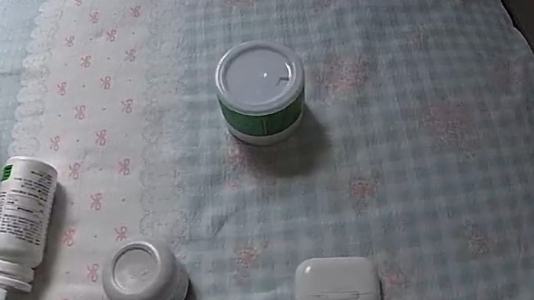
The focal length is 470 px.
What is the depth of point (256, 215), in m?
0.357
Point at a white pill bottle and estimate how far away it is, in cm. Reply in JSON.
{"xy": [21, 219], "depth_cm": 32.4}
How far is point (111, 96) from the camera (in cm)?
41.1
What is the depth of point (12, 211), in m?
0.323
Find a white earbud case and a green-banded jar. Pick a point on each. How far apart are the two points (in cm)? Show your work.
White earbud case: pixel (337, 288), depth ≈ 31.3 cm
Green-banded jar: pixel (261, 105), depth ≈ 33.7 cm
Difference in the image plane ≈ 13.9 cm
Depth difference = 33.7 − 31.3 = 2.4 cm
Straight-line distance = √(difference in the image plane² + depth difference²) = √(13.9² + 2.4²) = 14.1 cm
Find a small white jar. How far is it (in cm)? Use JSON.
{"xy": [145, 271], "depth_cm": 29.9}
